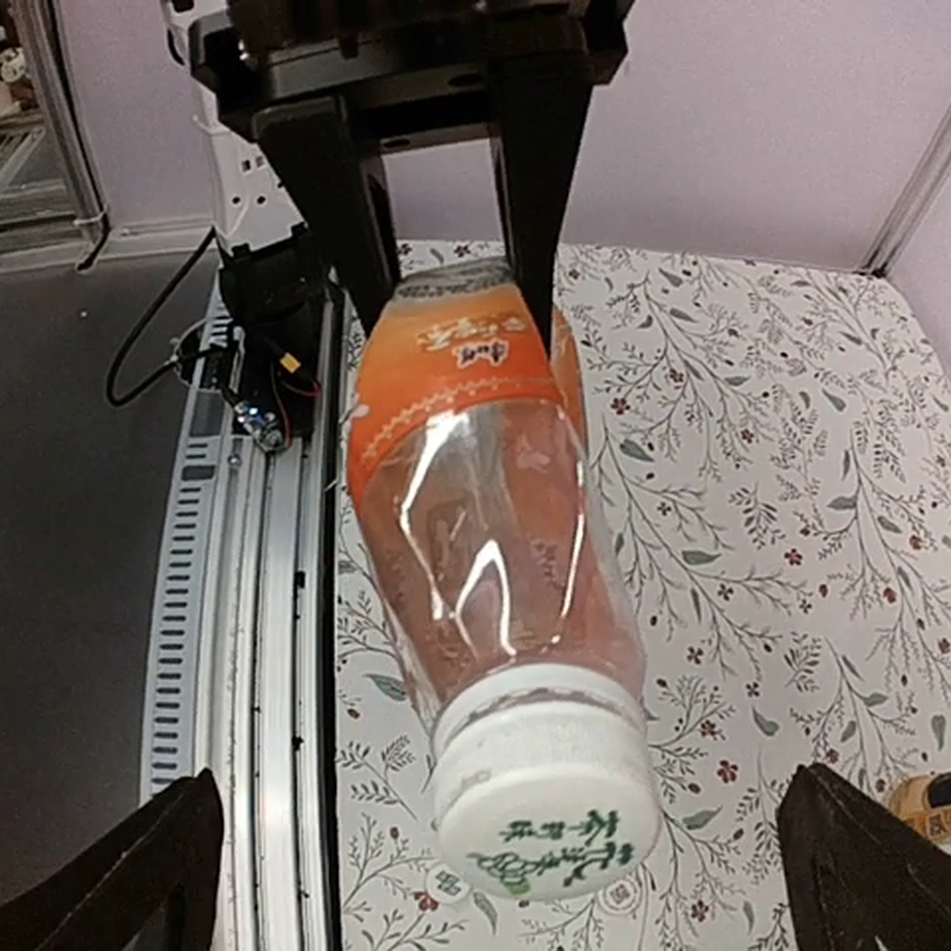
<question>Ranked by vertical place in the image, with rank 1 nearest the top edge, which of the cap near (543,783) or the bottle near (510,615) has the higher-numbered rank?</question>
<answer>The cap.</answer>
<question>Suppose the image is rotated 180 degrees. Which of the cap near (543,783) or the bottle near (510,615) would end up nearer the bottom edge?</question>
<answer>The bottle.</answer>
